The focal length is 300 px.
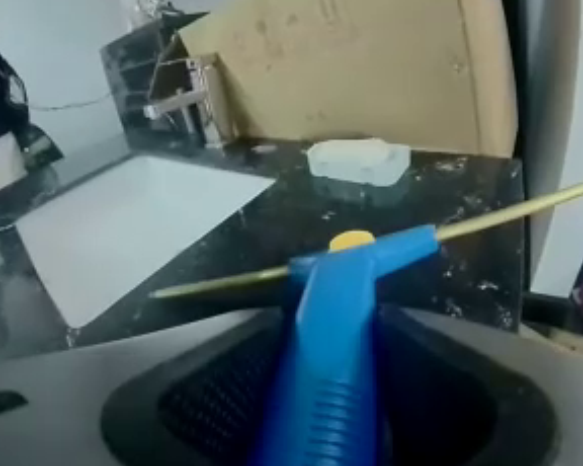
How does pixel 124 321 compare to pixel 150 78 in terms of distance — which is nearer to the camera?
pixel 124 321

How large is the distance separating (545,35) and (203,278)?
1033mm

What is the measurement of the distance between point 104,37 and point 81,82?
1.335 ft

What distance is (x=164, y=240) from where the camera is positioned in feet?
1.160

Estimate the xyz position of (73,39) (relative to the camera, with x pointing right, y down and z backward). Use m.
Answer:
(-1.715, -1.347, -1.790)

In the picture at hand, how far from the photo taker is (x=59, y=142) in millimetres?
1995

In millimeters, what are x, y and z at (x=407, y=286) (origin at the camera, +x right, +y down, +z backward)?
(83, 41, -217)

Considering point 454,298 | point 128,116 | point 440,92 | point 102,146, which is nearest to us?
point 454,298

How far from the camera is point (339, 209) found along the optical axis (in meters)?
0.324

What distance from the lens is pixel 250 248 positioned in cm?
30.6

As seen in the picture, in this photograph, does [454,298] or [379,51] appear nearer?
[454,298]

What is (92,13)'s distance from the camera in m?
1.800

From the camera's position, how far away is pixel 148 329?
0.247 metres

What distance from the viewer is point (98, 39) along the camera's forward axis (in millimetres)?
1925

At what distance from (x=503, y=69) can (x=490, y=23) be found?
0.088 meters

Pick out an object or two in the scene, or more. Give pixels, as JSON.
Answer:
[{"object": "squeegee", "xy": [324, 392]}]

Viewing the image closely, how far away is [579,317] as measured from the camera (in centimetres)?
61.2

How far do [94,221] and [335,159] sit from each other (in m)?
0.363
